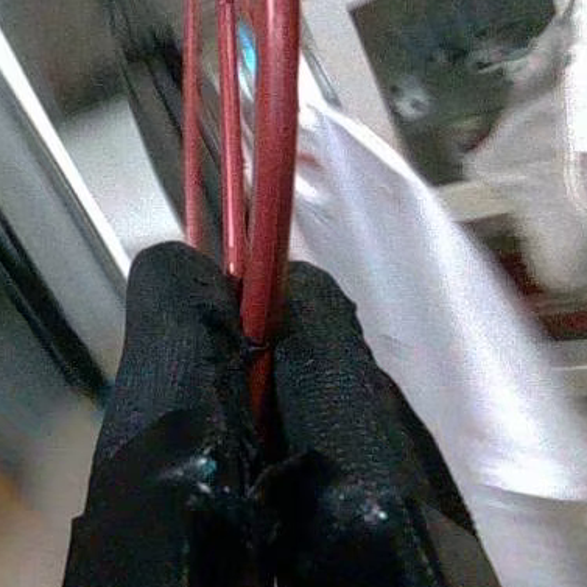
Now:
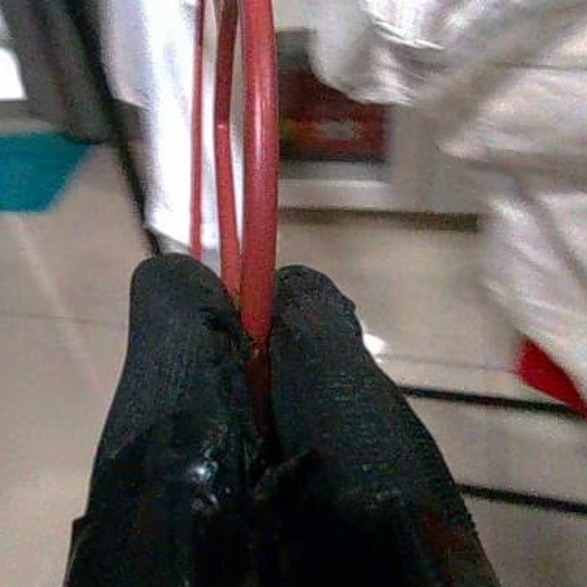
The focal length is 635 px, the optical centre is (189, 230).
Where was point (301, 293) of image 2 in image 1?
on the gripper
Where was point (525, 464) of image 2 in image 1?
out of view
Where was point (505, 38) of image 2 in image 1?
out of view
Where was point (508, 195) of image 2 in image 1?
out of view
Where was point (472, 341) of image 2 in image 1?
out of view
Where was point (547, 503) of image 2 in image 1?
out of view
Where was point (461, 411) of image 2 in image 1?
out of view
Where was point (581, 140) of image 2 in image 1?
out of view
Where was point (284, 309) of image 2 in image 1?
on the gripper
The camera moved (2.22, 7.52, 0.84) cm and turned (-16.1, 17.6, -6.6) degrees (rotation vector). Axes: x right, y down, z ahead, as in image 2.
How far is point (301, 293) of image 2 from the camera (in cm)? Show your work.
In image 1: it moves with the camera, so can't triangulate
Depth ≈ 8.1 cm
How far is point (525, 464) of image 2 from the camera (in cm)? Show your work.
In image 1: out of view, so can't triangulate
Depth ≈ 83.0 cm
